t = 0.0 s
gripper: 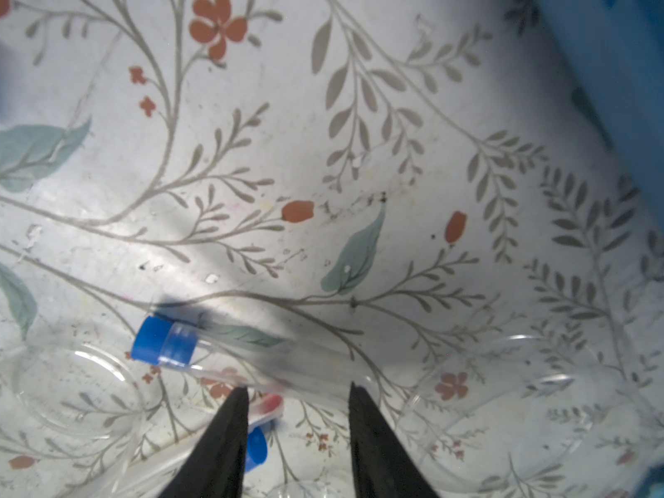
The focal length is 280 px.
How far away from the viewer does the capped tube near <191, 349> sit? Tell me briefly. About 8.6 centimeters from the camera.
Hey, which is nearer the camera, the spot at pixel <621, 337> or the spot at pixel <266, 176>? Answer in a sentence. The spot at pixel <266, 176> is closer to the camera.
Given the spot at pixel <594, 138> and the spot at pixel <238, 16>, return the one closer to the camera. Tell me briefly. Should be the spot at pixel <238, 16>.
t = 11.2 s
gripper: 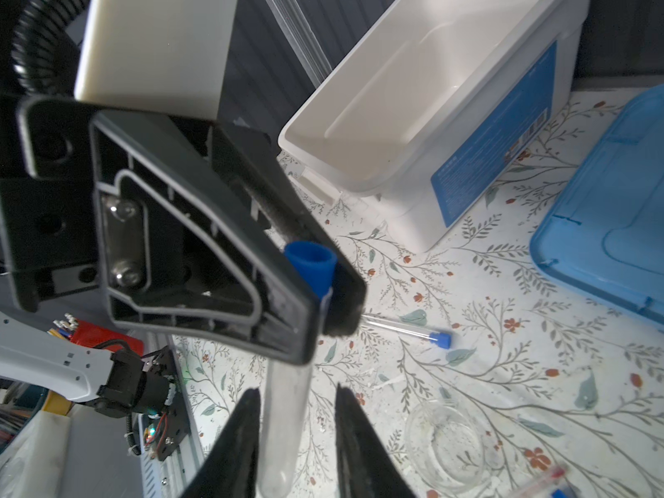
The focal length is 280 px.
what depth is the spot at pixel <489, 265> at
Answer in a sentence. I'd say 35.2 centimeters.
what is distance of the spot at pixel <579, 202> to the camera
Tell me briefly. Roughly 33.0 centimeters from the viewpoint.
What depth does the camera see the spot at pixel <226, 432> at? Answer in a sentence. It's roughly 7.0 centimeters from the lens.
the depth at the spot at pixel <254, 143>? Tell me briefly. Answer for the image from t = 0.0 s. Depth: 7.5 centimeters.
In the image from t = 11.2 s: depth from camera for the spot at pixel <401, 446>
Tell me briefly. Close to 30.5 centimeters.
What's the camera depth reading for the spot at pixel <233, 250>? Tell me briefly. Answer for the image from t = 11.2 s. About 6.3 centimeters.
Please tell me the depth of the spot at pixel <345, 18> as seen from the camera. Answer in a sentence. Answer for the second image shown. The depth is 59.9 centimeters.
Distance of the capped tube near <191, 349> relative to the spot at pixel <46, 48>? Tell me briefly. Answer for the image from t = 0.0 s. Close to 8.4 centimeters.
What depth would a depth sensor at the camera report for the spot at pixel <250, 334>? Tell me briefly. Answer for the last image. Somewhere near 6.4 centimeters.
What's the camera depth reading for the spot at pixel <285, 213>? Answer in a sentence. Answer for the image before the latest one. The spot at pixel <285, 213> sits about 8.3 centimeters away.
